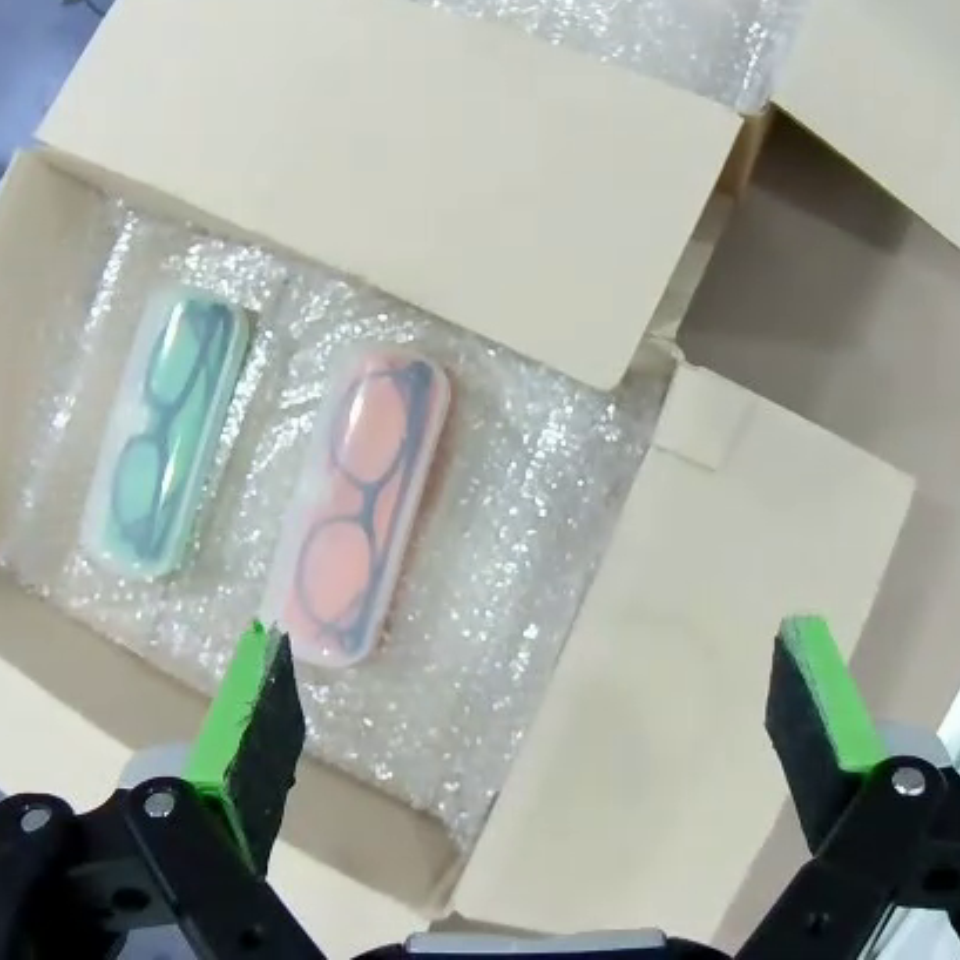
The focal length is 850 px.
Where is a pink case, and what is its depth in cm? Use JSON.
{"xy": [346, 531], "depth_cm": 43.5}
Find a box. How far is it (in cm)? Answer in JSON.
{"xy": [252, 102], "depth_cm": 37.3}
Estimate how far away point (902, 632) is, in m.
0.379
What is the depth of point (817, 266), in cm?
41.0
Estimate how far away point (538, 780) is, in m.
0.306
